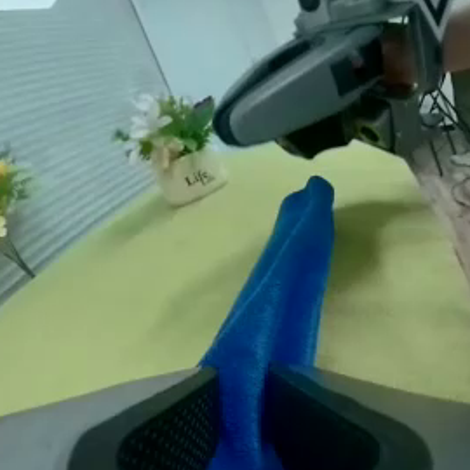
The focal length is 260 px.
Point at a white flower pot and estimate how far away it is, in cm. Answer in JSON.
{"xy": [197, 174], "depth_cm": 43.7}
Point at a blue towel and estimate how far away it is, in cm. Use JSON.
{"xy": [270, 322], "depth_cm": 12.3}
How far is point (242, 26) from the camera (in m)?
1.607
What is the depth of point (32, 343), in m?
0.230
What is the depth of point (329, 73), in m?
0.121
